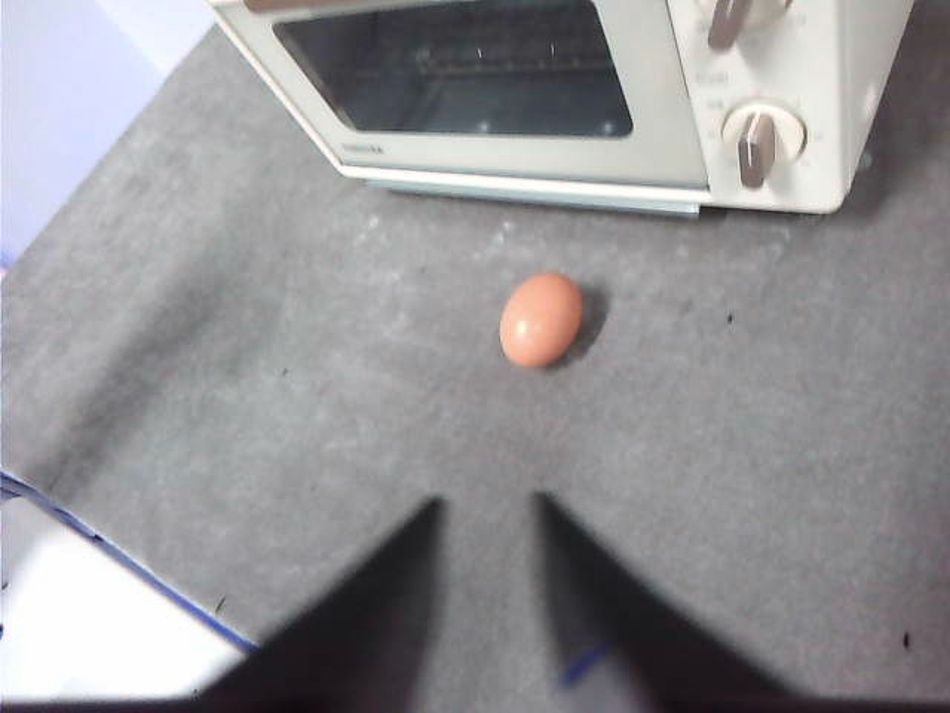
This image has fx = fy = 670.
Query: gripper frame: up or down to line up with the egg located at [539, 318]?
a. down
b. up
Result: a
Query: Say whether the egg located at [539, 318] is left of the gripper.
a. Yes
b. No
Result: b
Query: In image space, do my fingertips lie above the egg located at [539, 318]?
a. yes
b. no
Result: b
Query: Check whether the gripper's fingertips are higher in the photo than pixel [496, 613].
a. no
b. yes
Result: b
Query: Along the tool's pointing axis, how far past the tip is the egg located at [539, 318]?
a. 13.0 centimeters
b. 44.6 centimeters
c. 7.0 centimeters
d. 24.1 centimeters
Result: d
